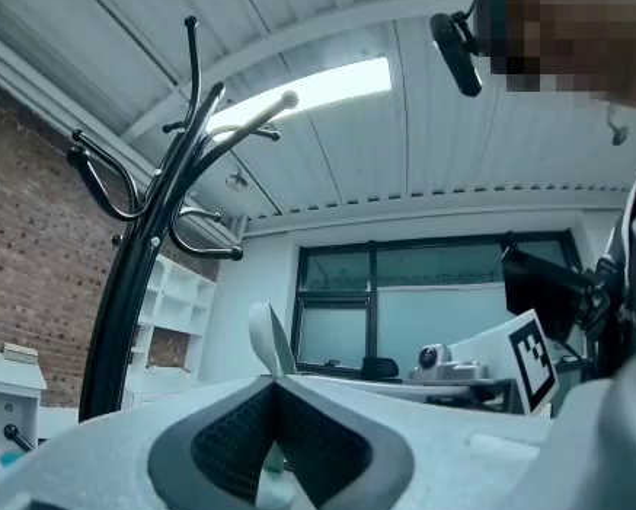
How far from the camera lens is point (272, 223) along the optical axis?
285.3cm

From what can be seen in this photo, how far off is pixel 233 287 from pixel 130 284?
2.612 m

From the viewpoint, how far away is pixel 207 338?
7.798 feet

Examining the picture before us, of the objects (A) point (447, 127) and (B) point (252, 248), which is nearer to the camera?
(A) point (447, 127)

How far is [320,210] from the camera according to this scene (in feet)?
8.833

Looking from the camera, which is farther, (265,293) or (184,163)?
(265,293)

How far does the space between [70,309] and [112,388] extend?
6.482 feet

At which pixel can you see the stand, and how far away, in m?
[137, 284], 0.199 m

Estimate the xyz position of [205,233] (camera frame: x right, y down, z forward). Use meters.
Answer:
(-1.408, -0.286, 2.545)

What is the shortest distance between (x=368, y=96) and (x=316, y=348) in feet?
8.138

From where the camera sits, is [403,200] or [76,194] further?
[403,200]

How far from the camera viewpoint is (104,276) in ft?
4.490

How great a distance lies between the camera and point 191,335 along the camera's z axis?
7.240 feet

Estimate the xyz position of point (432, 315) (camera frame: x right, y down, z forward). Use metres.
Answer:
(1.286, 0.644, 2.326)

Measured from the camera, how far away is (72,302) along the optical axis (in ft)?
3.492

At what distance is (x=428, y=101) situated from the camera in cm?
142.3

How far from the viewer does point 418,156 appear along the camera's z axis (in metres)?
1.910

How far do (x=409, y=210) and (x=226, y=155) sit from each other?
202.6 cm
